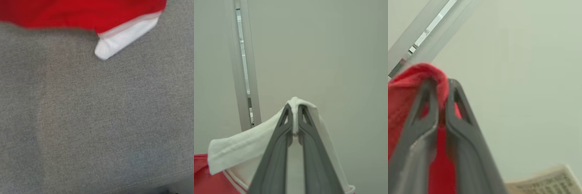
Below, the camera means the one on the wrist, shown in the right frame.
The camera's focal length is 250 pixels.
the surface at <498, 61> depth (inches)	22.9
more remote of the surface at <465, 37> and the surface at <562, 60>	surface at <562, 60>
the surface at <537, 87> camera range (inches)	27.1
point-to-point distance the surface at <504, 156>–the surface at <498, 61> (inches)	10.4
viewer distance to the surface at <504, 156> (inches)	27.7
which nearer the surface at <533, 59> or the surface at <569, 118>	surface at <533, 59>
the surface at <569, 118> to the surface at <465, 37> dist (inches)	18.0
